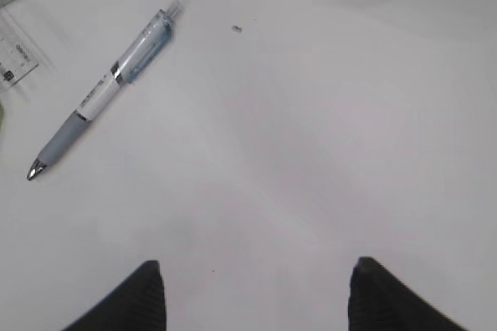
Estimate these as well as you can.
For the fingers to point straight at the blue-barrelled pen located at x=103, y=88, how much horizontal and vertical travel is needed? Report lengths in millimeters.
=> 93 mm left, 21 mm up
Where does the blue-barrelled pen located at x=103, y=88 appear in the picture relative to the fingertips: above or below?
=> above
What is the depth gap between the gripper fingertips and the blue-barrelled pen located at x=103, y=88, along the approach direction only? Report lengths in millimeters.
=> 165 mm
